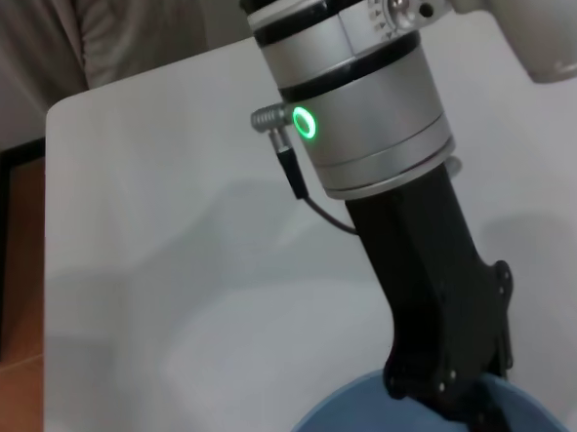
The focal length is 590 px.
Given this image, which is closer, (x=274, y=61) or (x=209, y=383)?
(x=274, y=61)

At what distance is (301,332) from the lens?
410mm

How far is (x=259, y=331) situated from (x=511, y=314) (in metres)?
0.170

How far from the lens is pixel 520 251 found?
41.8 cm

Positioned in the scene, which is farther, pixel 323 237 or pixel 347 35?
pixel 323 237

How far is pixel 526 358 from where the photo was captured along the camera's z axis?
0.363 metres

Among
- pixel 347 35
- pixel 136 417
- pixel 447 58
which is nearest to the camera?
pixel 347 35

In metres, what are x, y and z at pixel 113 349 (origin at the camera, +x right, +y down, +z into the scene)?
(-0.127, 0.098, 0.435)

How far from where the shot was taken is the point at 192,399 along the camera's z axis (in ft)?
1.291

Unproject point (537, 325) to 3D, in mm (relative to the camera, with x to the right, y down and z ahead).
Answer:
(159, 70, 377)

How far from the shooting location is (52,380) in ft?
1.411

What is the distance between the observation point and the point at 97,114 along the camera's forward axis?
2.155 feet

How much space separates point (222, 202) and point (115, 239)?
3.80 inches

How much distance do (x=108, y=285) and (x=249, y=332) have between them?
0.440 ft

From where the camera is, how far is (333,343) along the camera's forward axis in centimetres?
39.9

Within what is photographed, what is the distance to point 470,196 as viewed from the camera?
1.524 ft

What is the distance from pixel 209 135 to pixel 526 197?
11.95 inches

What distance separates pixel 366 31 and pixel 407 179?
0.198 ft

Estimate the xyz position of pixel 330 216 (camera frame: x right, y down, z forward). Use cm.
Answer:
(3.4, 0.0, 48.3)

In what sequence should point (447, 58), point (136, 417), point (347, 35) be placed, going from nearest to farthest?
1. point (347, 35)
2. point (136, 417)
3. point (447, 58)

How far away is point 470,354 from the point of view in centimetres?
26.6

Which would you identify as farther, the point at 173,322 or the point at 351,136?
the point at 173,322

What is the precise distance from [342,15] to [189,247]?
305 millimetres
